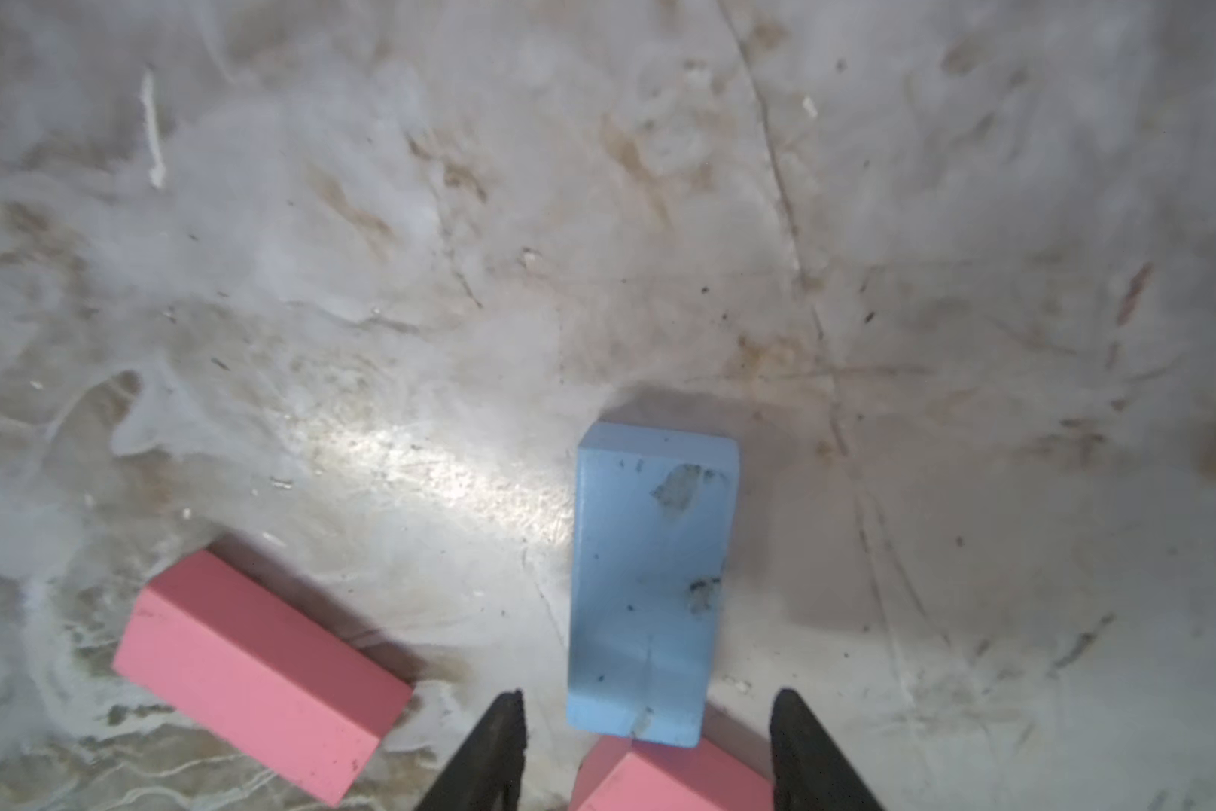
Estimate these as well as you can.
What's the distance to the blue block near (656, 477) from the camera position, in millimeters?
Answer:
Around 89 mm.
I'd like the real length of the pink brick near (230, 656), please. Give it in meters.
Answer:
close to 0.06 m
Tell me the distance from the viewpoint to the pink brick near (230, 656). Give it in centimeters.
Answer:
About 11 cm from the camera.
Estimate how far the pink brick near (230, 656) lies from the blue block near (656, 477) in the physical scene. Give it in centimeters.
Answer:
Straight line: 11 cm.
